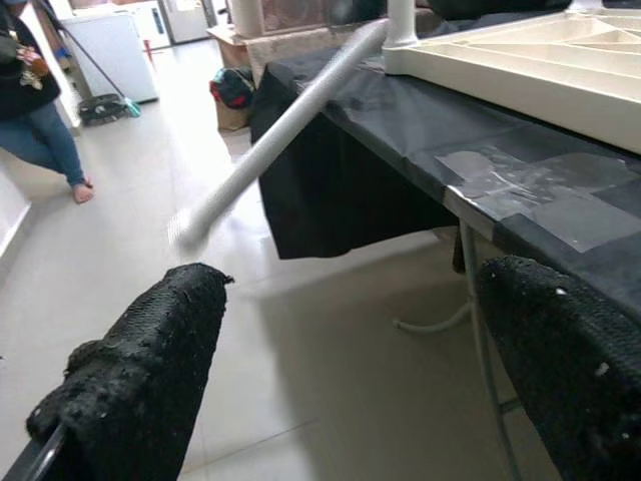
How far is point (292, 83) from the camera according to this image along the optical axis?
64.9 centimetres

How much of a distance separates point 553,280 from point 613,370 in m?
0.023

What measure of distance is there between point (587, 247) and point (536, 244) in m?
0.025

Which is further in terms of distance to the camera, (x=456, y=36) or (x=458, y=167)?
(x=456, y=36)

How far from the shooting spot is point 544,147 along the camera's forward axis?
337 millimetres

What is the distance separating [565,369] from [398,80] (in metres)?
0.554

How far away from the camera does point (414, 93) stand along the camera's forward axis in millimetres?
503

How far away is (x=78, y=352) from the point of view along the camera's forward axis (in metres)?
0.065

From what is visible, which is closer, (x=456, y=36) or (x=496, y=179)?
(x=496, y=179)

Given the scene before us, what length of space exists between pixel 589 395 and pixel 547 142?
332mm

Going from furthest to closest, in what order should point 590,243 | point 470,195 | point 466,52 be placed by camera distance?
1. point 466,52
2. point 470,195
3. point 590,243

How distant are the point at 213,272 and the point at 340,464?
0.829m

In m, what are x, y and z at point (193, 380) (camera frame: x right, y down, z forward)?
(-0.026, 0.027, 0.080)

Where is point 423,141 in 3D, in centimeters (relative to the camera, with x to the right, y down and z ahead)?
(8.9, -9.4, 37.8)

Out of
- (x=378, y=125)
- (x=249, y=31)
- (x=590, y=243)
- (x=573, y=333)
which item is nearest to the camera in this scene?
(x=573, y=333)

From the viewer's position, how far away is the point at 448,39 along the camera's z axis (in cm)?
57.2

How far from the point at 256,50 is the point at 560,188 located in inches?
37.57

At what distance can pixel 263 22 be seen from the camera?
1.060 metres

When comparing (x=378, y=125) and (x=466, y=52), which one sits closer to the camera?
(x=378, y=125)

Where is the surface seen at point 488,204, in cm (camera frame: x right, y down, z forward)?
(10.9, -2.6, 27.5)

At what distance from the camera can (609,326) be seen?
0.067 m

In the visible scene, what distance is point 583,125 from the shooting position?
344 millimetres

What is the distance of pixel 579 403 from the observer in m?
0.067
